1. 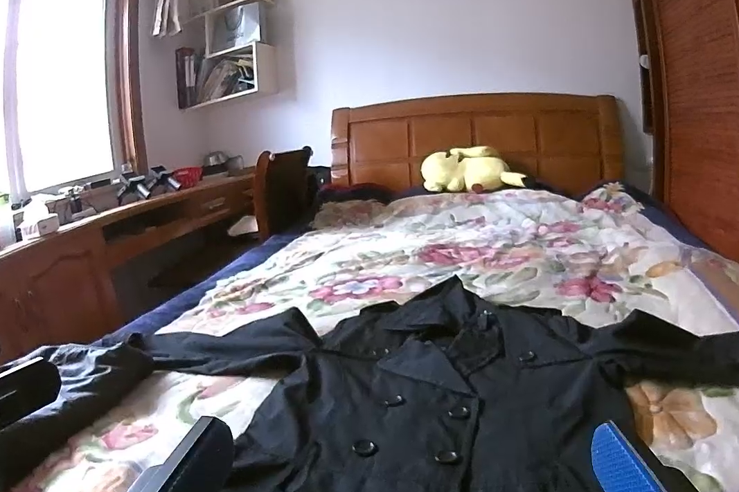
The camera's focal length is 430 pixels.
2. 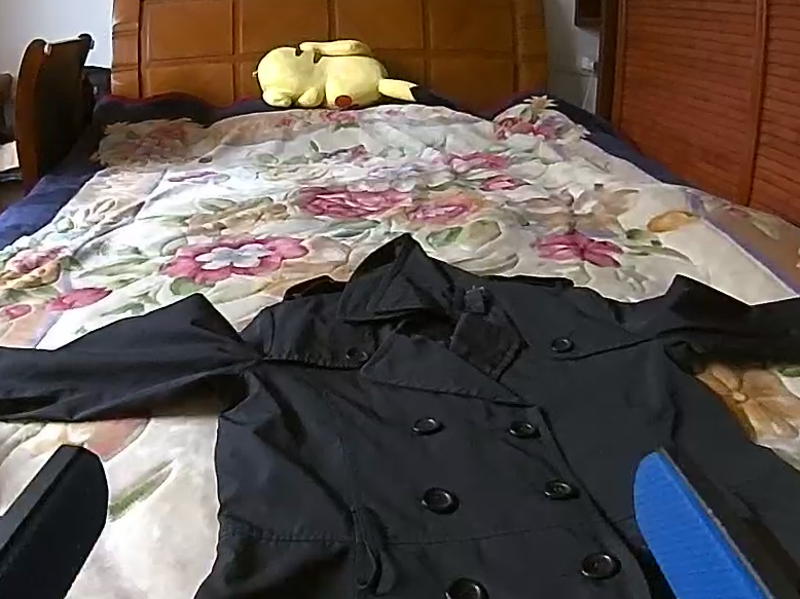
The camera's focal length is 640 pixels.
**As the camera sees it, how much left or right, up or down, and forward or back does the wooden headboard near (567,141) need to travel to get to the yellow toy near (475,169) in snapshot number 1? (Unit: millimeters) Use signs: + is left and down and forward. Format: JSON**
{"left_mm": 454, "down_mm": 187, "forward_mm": -66}

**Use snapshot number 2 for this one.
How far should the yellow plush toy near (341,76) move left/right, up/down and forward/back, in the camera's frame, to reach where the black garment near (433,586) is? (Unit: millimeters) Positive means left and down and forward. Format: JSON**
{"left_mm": -109, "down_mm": 758, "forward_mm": -1395}

